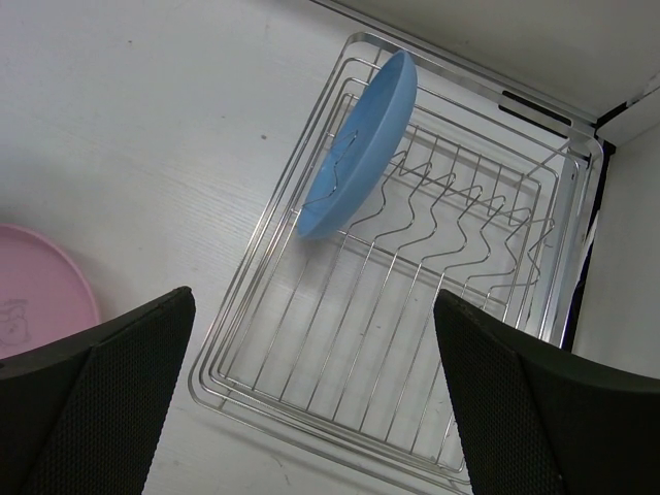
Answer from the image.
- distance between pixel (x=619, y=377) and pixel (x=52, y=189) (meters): 0.53
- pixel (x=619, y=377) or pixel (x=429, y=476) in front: pixel (x=619, y=377)
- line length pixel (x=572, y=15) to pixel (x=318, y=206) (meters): 0.38
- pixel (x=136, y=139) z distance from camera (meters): 0.47
